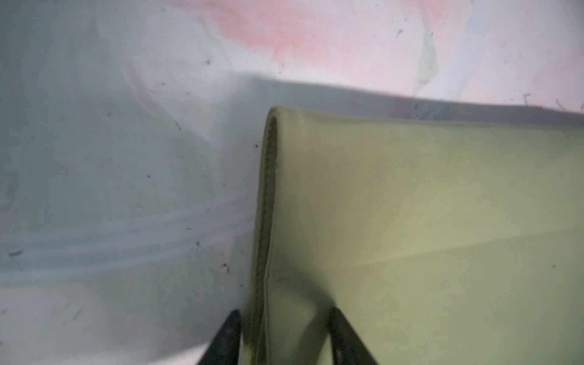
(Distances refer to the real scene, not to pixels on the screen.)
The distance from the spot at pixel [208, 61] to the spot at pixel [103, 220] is 7.5 centimetres.
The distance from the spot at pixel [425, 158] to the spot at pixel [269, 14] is 9.8 centimetres.
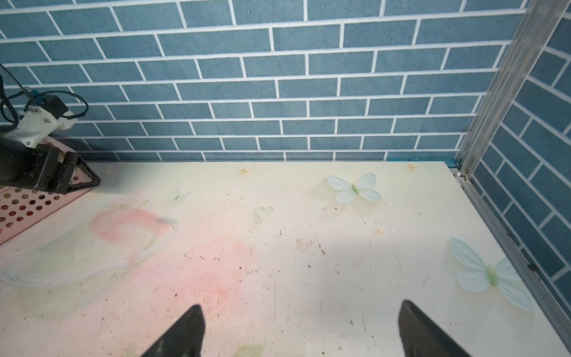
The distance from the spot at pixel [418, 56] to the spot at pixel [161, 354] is 49.9 centimetres.
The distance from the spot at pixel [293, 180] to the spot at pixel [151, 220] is 28.8 centimetres.
